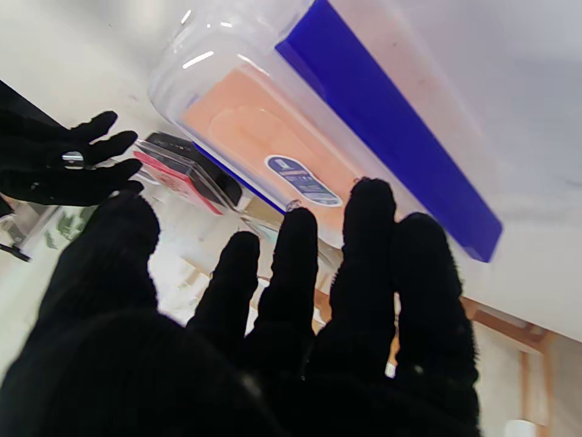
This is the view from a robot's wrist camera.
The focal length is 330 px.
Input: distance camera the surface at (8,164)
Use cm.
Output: Around 24.2cm.
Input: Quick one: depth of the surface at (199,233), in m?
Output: Around 0.809m.
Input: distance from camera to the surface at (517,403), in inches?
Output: Around 19.8in.
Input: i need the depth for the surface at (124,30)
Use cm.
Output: Around 26.9cm.
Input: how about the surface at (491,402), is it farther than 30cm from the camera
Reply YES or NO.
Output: YES.
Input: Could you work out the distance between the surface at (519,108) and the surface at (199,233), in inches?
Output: Around 28.5in.
